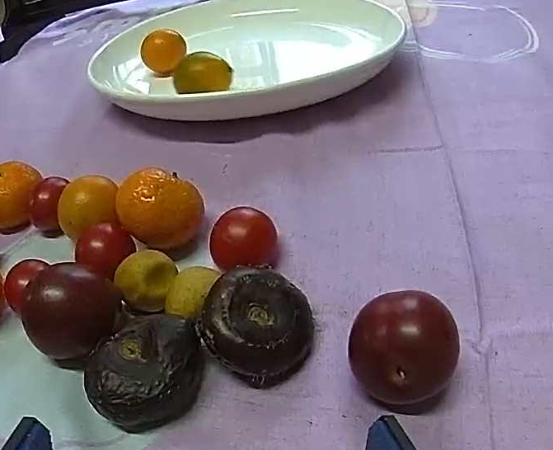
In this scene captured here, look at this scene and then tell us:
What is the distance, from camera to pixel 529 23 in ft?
1.367

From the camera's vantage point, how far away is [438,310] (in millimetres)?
159

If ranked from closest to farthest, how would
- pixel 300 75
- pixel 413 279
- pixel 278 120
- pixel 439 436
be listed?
pixel 439 436 < pixel 413 279 < pixel 278 120 < pixel 300 75

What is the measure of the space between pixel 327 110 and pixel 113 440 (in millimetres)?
248

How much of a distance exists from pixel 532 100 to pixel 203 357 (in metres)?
0.280

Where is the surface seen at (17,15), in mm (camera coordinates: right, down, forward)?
(-350, -309, 607)

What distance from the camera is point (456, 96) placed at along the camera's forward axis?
0.330m

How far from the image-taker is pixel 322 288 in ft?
0.703

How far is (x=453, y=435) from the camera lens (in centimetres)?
15.5

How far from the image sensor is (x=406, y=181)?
26.7cm

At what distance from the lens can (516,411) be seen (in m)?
0.157

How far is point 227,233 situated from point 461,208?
0.389 feet

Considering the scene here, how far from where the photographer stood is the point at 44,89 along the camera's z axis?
0.446 metres

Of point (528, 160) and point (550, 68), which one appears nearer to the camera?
point (528, 160)

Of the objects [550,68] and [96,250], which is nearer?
[96,250]

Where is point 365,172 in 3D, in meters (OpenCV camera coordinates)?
(0.049, -0.029, 0.277)

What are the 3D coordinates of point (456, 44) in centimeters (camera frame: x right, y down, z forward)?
(15.4, -15.5, 39.4)

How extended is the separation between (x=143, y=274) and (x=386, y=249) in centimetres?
10.9

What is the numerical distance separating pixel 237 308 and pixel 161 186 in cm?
8.1

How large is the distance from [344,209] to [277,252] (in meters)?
0.044

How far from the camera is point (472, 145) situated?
28.5cm

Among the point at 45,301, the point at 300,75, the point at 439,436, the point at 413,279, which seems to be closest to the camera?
the point at 439,436

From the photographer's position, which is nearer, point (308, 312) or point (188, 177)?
point (308, 312)
